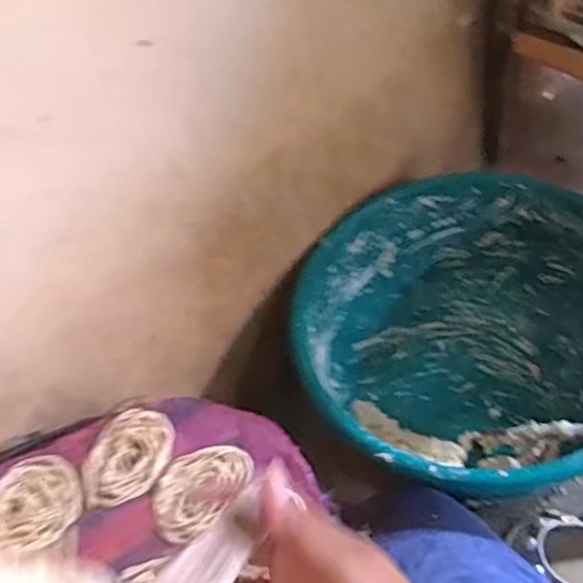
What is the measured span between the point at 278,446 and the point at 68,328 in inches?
8.17

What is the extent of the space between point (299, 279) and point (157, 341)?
0.598 feet

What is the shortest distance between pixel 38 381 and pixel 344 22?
0.46 metres

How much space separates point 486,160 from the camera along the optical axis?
41.80 inches

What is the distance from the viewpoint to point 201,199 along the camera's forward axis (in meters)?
0.65

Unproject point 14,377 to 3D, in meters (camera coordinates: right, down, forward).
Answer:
(-0.212, 0.064, 0.593)

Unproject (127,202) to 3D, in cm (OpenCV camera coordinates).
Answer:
(-13.2, -7.9, 59.6)

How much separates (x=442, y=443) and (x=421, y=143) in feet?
1.39

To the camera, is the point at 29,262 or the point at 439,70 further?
the point at 439,70

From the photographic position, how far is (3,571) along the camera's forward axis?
0.19 m

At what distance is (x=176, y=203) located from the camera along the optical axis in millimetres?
635

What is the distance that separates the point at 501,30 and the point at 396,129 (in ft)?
0.79

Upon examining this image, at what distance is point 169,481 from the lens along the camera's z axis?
1.807ft

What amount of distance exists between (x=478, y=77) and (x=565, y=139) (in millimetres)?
238

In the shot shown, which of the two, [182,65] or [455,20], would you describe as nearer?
[182,65]

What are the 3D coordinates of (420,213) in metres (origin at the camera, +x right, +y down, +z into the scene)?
(0.182, -0.109, 0.881)

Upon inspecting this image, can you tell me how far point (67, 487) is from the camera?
1.864 feet

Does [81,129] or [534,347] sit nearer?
[81,129]

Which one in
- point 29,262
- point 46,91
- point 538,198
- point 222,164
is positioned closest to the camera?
point 46,91

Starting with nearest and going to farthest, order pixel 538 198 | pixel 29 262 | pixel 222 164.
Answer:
1. pixel 29 262
2. pixel 222 164
3. pixel 538 198

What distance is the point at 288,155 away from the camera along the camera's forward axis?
0.71m

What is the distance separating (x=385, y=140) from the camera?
2.832 ft

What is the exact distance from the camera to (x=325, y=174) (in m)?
0.78
